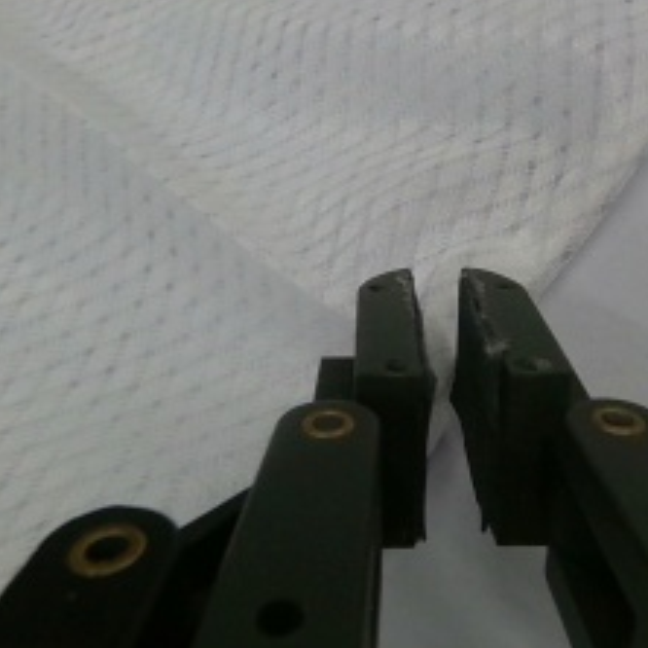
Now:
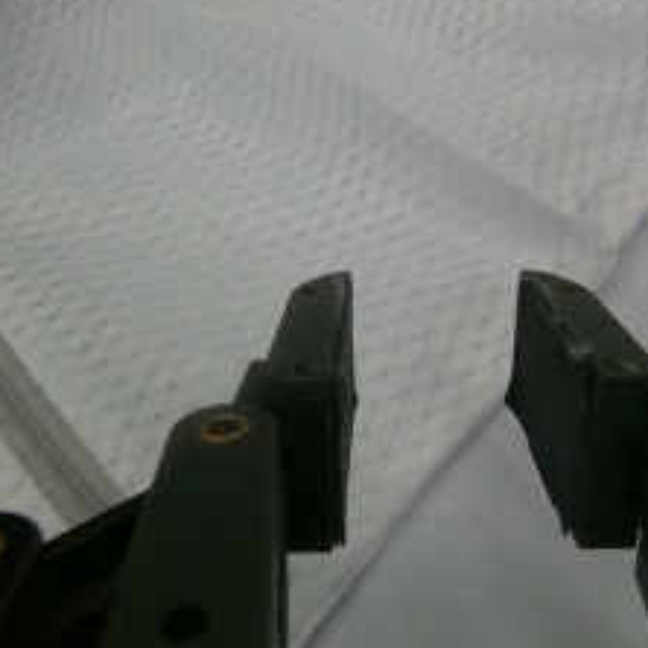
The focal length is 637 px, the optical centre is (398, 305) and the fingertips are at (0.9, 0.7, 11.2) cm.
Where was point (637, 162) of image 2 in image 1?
[481, 258]
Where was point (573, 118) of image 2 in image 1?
[407, 195]
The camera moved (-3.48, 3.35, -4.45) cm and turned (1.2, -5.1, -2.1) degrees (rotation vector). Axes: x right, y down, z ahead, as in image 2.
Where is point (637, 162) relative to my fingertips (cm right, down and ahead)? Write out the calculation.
Same point in image 1: (481, 258)
Lens distortion: small
Without the rotation = (481, 258) rotated by (-1.2, 5.1, 2.1) degrees = (541, 275)
Disparity in y = 275 - 162 = 113 px
Pixels from centre = 275 - 305 = -30 px
Depth = (focal length × move down - pixels from centre × move ahead) / disparity = (637 × 3.35 - (-30) × (-4.45)) / 113 = (2133.95 - 133.5) / 113 = 2000.45 / 113 = 17.7 cm
Right of the camera = (x - centre x) × depth / focal length = (637 - 398) × 17.7 / 637 = 6.6 cm
Down from the camera = (y - centre y) × depth / focal length = (162 - 305) × 17.7 / 637 = -4.0 cm
From the fingertips = (right, down, depth) - fingertips = (6.6, -4.0, 17.7) - (0.9, 0.7, 11.2) = (5.7, -4.7, 6.5) cm
Between the fingers? no
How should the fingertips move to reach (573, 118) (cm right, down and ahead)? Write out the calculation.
Same point in image 1: (407, 195)
Lens distortion: small
Without the rotation = (407, 195) rotated by (-1.2, 5.1, 2.1) degrees = (468, 210)
Disparity in x = 468 - 573 = -105 px
Pixels from centre = 468 - 398 = 70 px
Depth = (focal length × move right - pixels from centre × move ahead) / disparity = (637 × (-3.48) - 70 × (-4.45)) / (-105) = (-2216.76 - (-311.5)) / (-105) = -1905.26 / (-105) = 18.1 cm
Right of the camera = (x - centre x) × depth / focal length = (573 - 398) × 18.1 / 637 = 5.0 cm
Down from the camera = (y - centre y) × depth / focal length = (118 - 305) × 18.1 / 637 = -5.3 cm
From the fingertips = (right, down, depth) - fingertips = (5.0, -5.3, 18.1) - (0.9, 0.7, 11.2) = (4.1, -6.0, 6.9) cm
Between the fingers? no
